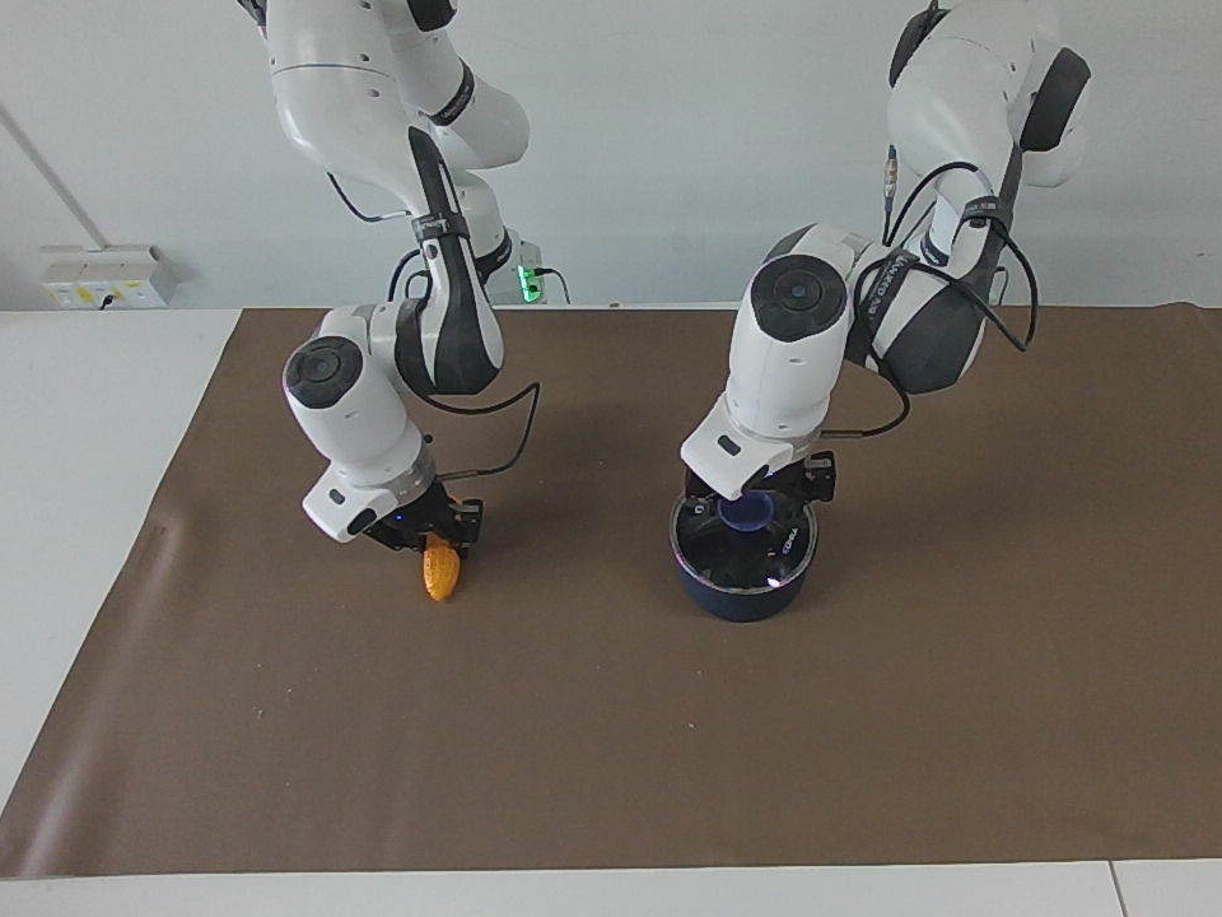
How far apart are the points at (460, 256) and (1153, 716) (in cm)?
89.4
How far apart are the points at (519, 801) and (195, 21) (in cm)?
154.3
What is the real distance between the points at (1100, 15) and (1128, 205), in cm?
51.4
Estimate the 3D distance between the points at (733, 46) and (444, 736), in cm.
135.1
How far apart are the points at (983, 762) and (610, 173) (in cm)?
143.8
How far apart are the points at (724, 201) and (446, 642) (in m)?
1.276
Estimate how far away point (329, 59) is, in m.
0.702
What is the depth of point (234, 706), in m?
0.862
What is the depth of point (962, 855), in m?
0.790
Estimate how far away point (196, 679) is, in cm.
87.9
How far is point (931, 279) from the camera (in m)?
0.606
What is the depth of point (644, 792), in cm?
81.9
